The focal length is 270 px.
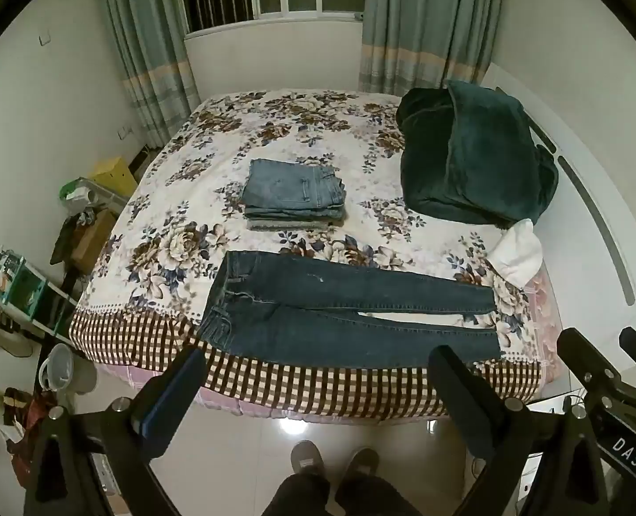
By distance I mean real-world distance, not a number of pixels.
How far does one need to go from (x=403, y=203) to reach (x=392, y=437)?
96.5 centimetres

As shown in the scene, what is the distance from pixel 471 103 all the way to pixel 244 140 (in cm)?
107.2

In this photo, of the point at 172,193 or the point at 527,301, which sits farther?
the point at 172,193

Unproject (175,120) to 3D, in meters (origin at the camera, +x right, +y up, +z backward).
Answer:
(-1.213, 1.193, -1.871)

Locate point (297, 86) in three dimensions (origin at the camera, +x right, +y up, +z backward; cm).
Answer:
(-15.5, 129.3, -174.3)

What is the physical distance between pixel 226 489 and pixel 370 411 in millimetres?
823

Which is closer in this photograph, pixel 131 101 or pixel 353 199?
pixel 353 199

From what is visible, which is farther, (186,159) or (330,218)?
(186,159)

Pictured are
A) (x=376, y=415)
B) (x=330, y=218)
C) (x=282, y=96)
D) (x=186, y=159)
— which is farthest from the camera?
(x=282, y=96)

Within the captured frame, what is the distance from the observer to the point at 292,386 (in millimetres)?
641

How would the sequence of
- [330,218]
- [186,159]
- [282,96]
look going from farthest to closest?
[282,96]
[186,159]
[330,218]

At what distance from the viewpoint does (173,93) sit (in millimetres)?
1660

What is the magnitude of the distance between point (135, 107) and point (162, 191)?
1.519 meters

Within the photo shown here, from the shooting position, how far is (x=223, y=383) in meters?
0.632

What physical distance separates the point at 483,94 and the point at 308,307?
116.1 cm

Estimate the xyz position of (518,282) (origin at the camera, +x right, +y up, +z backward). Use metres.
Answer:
(0.735, -0.084, -0.790)

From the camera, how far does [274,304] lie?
75.4 cm

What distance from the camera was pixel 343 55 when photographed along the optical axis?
58.79 inches

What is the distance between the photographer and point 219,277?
31.81 inches

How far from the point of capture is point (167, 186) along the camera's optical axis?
107.0 centimetres

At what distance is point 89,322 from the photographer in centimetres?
72.2

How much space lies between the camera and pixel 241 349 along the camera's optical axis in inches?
26.48

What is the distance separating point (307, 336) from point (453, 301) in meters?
0.464
